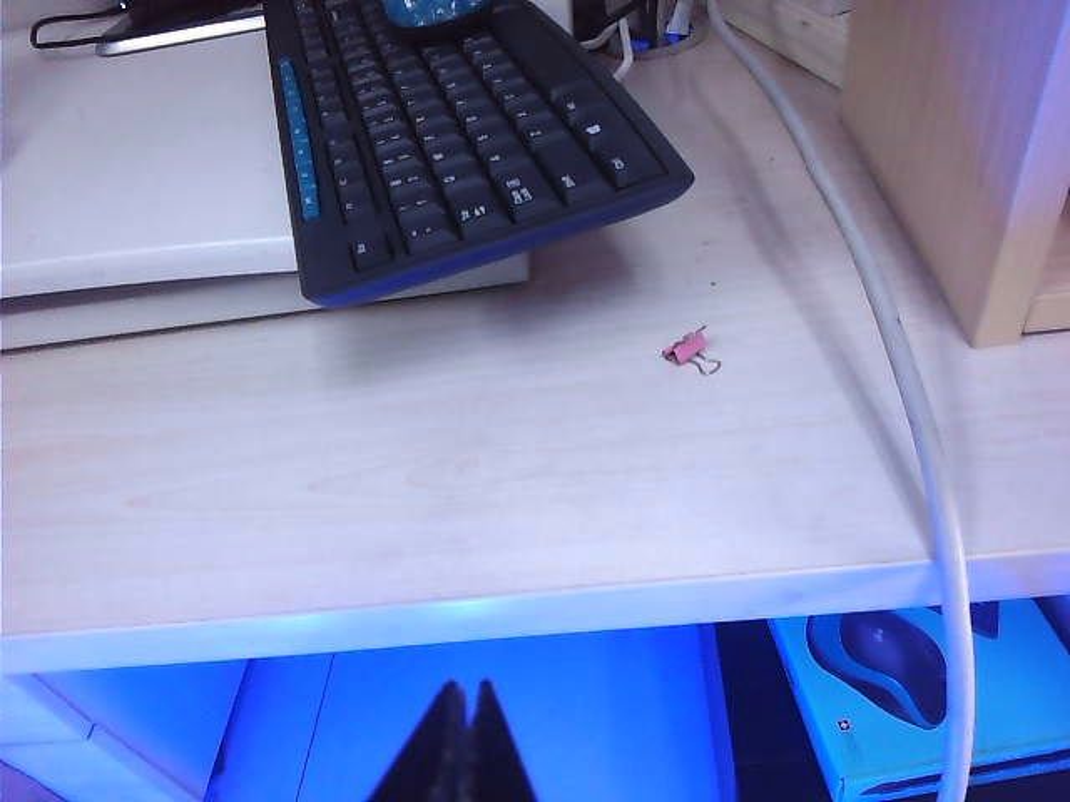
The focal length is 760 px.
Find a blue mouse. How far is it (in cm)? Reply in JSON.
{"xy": [878, 652], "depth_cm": 46.4}
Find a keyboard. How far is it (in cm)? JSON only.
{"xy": [455, 154], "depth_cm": 29.5}
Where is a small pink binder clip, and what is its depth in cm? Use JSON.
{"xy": [689, 350], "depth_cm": 30.3}
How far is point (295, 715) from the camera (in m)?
1.00
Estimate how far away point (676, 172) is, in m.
0.27
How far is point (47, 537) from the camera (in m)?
0.29
